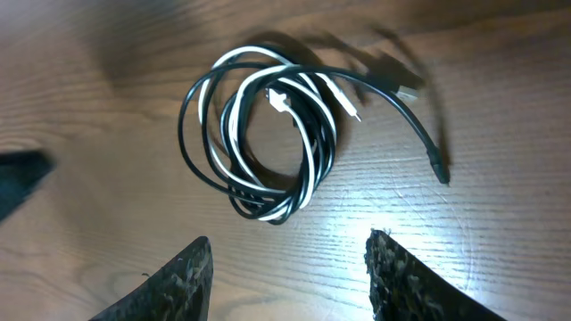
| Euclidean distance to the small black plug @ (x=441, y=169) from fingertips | 13 cm |
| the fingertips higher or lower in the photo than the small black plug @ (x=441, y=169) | lower |
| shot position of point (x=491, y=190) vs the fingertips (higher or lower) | higher |
